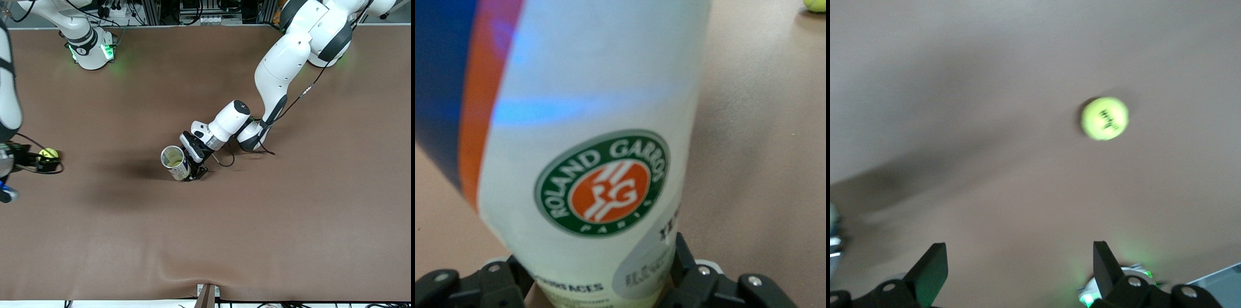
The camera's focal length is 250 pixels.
* **depth of the spot at (x=771, y=68):** 30 cm
* **depth of the can near (x=602, y=128):** 6 cm
* **depth of the spot at (x=628, y=138):** 6 cm
* **depth of the spot at (x=720, y=193):** 19 cm
* **depth of the spot at (x=739, y=145):** 22 cm
* **depth of the spot at (x=462, y=25):** 5 cm
* **camera depth of the spot at (x=678, y=197):** 10 cm
* **depth reading for the spot at (x=706, y=155):** 21 cm
